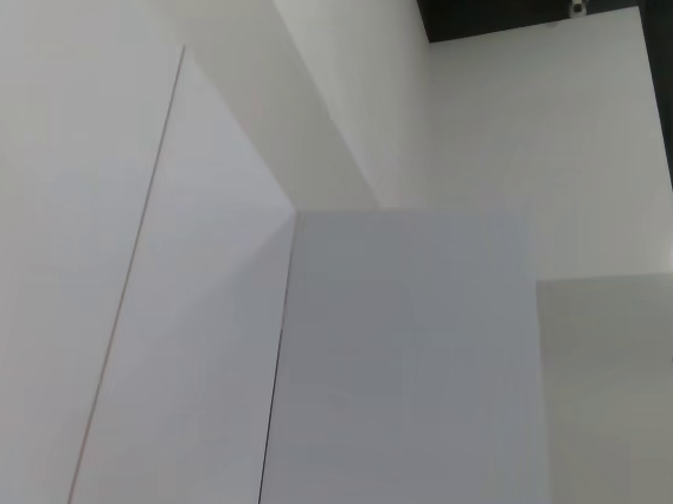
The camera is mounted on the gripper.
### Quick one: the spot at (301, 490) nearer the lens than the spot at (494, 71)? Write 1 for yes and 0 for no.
1

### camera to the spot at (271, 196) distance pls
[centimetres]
113.4 centimetres.

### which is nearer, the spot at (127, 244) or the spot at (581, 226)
The spot at (127, 244).

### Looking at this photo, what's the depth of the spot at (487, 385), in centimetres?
100.9 centimetres.

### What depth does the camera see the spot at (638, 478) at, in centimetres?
173.3 centimetres.

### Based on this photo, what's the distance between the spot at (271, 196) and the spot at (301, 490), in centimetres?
44.3 centimetres.

